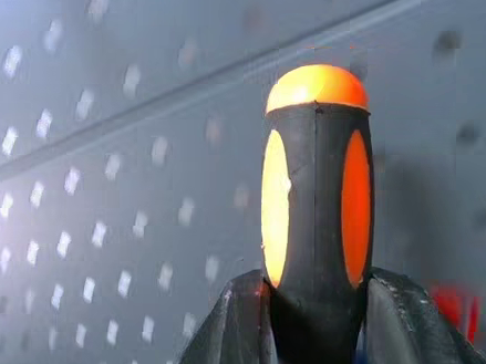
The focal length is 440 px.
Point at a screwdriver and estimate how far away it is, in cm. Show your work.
Pixel: (317, 172)
Opposite edges: (264, 270), (369, 270)
Apparent size = 369 - 264 = 105 px
Real size ≈ 2.2 cm
Depth = focal length * real size / apparent size = 440 * 2.2 / 105 = 9.2 cm
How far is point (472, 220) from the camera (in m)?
0.126
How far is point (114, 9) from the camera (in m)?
0.149
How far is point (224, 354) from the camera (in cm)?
7.1
